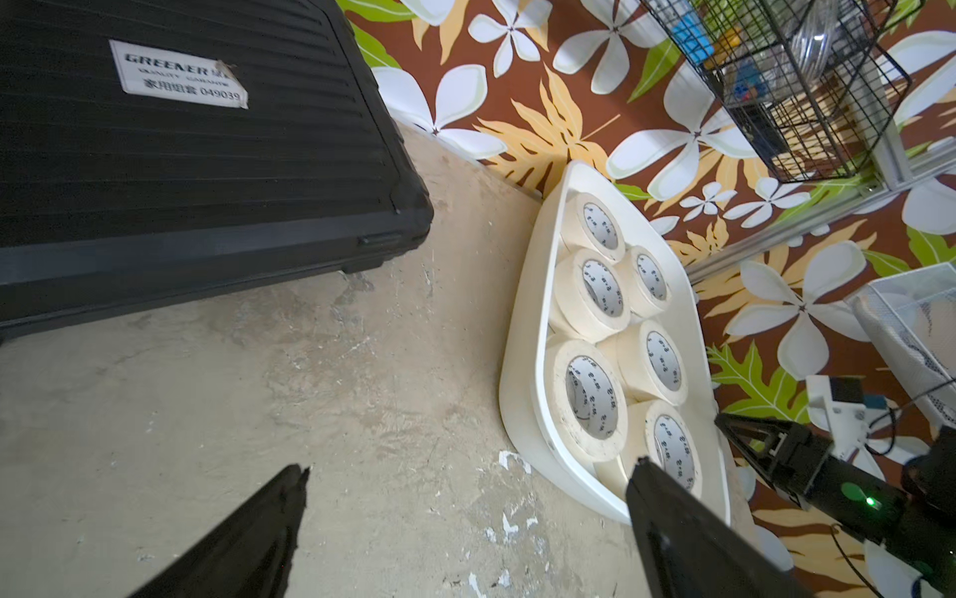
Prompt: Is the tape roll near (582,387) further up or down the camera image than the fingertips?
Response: Up.

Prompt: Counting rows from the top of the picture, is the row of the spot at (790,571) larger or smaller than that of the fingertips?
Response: Larger.

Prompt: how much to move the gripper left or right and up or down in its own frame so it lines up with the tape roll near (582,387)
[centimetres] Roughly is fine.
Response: Right 13 centimetres / down 18 centimetres.

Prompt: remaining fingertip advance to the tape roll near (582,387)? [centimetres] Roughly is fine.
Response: 24 centimetres.

